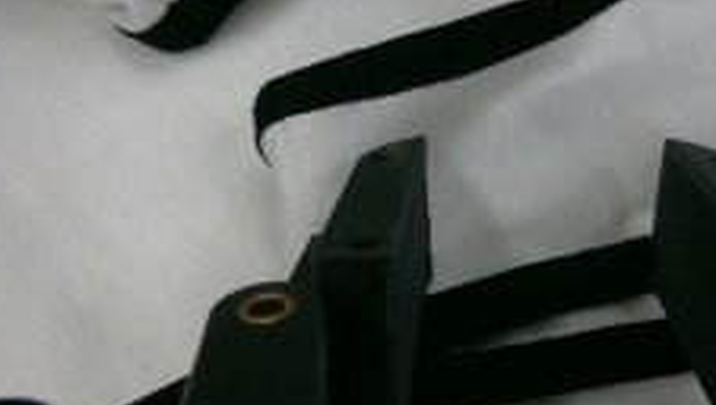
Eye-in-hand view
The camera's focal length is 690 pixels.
Looking at pixel 540,381 and pixel 327,245, the one further back is pixel 540,381.
Measured from the camera, pixel 657,124 is 0.099 meters away.
Comparing pixel 350,159 and pixel 689,292, the more distant object is pixel 350,159.
Pixel 83,112 lies at roughly 0.131 meters from the camera.
Along the camera's viewing axis, pixel 242,194 is 0.121 meters out.
